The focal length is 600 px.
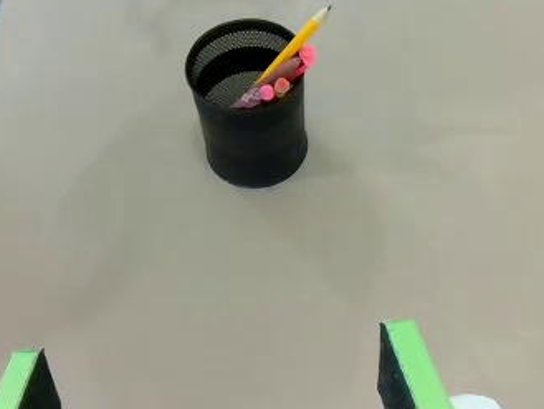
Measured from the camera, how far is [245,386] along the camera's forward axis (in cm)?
39.2

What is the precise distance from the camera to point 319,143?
480 mm

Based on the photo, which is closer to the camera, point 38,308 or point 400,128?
point 38,308

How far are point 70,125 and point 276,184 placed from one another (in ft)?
0.636

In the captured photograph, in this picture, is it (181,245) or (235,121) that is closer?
(235,121)

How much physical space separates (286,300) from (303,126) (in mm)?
130

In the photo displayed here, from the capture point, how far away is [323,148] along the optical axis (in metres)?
0.477

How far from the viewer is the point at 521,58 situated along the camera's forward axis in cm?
51.1

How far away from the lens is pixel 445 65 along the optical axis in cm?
51.2

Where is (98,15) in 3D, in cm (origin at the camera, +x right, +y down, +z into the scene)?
(-17.4, -19.2, 57.0)

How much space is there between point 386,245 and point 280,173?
97 millimetres

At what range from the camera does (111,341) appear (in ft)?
1.348

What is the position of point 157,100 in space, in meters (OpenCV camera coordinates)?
(-0.099, -0.091, 0.512)

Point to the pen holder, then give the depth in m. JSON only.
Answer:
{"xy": [250, 101], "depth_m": 0.376}

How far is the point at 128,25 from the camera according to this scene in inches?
22.03

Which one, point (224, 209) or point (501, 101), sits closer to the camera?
point (224, 209)

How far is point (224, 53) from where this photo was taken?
0.421 meters

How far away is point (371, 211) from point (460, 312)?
0.332ft
